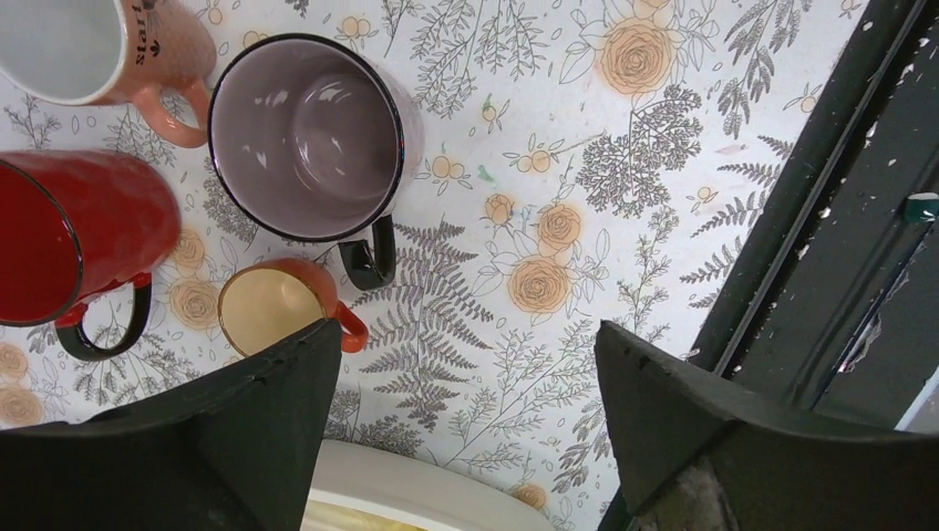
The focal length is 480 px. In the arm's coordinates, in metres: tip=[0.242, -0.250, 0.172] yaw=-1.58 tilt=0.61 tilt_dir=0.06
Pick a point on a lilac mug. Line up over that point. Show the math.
Lilac mug: pixel (315, 121)
Where the gripper would land: (481, 233)
Error right in the picture: about -0.102 m
Error up in the picture: about 0.069 m
Picture right, in the arm's axes = (cos(yaw), sin(yaw)) = (cos(-1.58), sin(-1.58)) = (-0.009, -1.000)
Picture up, in the arm's axes = (-sin(yaw), cos(yaw)) = (1.000, -0.009)
Move = error right * picture right + error up * picture up = -0.102 * (-0.009, -1.000) + 0.069 * (1.000, -0.009) = (0.070, 0.101) m
Goal = tip + move = (0.242, -0.250) + (0.070, 0.101) = (0.312, -0.149) m
Distance to move = sqrt(0.070^2 + 0.101^2) = 0.123 m
Lined up before moving (within 0.02 m)? 0.123 >= 0.02, so no
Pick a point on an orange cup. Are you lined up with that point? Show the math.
Orange cup: pixel (278, 293)
Where the gripper would land: (481, 233)
Error right in the picture: about -0.112 m
Error up in the picture: about -0.025 m
Picture right, in the arm's axes = (cos(yaw), sin(yaw)) = (cos(-1.58), sin(-1.58)) = (-0.009, -1.000)
Picture up, in the arm's axes = (-sin(yaw), cos(yaw)) = (1.000, -0.009)
Move = error right * picture right + error up * picture up = -0.112 * (-0.009, -1.000) + (-0.025) * (1.000, -0.009) = (-0.024, 0.112) m
Goal = tip + move = (0.242, -0.250) + (-0.024, 0.112) = (0.218, -0.138) m
Distance to move = sqrt((-0.024)^2 + 0.112^2) = 0.115 m
Lined up (within 0.02 m)? 0.115 >= 0.02, so no
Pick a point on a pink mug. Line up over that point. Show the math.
Pink mug: pixel (92, 52)
Where the gripper would land: (481, 233)
Error right in the picture: about -0.181 m
Error up in the picture: about 0.098 m
Picture right, in the arm's axes = (cos(yaw), sin(yaw)) = (cos(-1.58), sin(-1.58)) = (-0.009, -1.000)
Picture up, in the arm's axes = (-sin(yaw), cos(yaw)) = (1.000, -0.009)
Move = error right * picture right + error up * picture up = -0.181 * (-0.009, -1.000) + 0.098 * (1.000, -0.009) = (0.100, 0.180) m
Goal = tip + move = (0.242, -0.250) + (0.100, 0.180) = (0.342, -0.070) m
Distance to move = sqrt(0.100^2 + 0.180^2) = 0.206 m
Lined up before moving (within 0.02 m)? 0.206 >= 0.02, so no
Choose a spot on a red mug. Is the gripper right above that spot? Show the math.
Red mug: pixel (89, 210)
Where the gripper would land: (481, 233)
Error right in the picture: about -0.197 m
Error up in the picture: about 0.024 m
Picture right, in the arm's axes = (cos(yaw), sin(yaw)) = (cos(-1.58), sin(-1.58)) = (-0.009, -1.000)
Picture up, in the arm's axes = (-sin(yaw), cos(yaw)) = (1.000, -0.009)
Move = error right * picture right + error up * picture up = -0.197 * (-0.009, -1.000) + 0.024 * (1.000, -0.009) = (0.026, 0.197) m
Goal = tip + move = (0.242, -0.250) + (0.026, 0.197) = (0.268, -0.053) m
Distance to move = sqrt(0.026^2 + 0.197^2) = 0.199 m
Lined up (within 0.02 m)? 0.199 >= 0.02, so no
